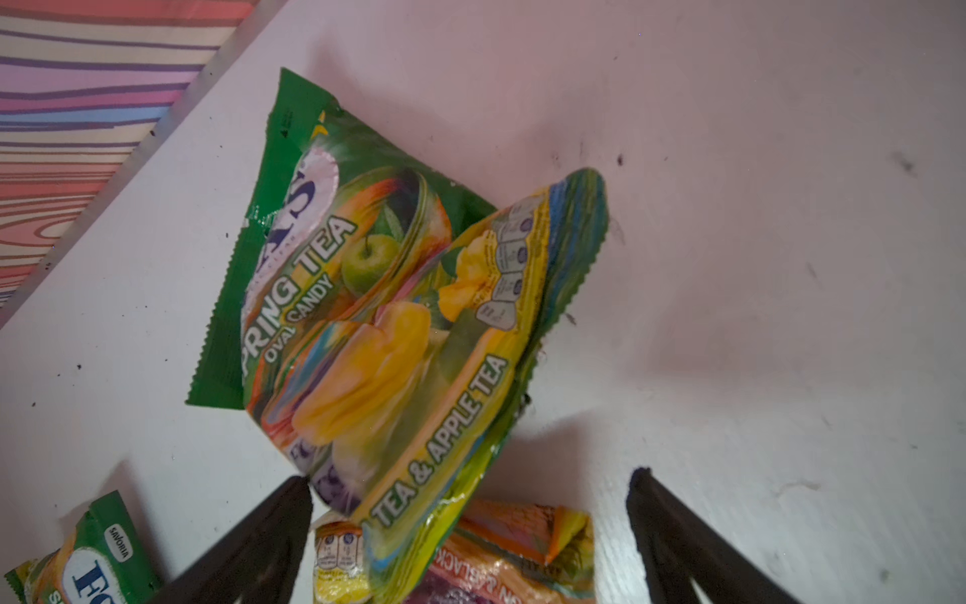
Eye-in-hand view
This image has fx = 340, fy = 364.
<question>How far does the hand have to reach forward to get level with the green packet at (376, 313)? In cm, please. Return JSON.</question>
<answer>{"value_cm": 3.8}</answer>
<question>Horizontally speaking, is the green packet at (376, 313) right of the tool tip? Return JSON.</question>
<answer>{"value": false}</answer>
